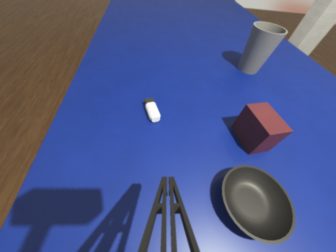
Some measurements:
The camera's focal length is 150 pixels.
Tell me if the plug is further right than the fingers.
No

How far off is the block from the hand's fingertips in centimeters?
About 15.9 cm

How much should the end effector move right or left, up or down, and forward or back to get to the bowl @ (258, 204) in centimeters?
Right: 11.3 cm; down: 7.2 cm; forward: 4.8 cm

Along the tool's pointing axis, how far past the tip is the cup in centimeters?
About 26.0 cm

How far must I push the gripper forward so the fingertips line up with the plug in centimeters?
About 14.8 cm

Should you shift left or right to be lined up with the cup?
Right

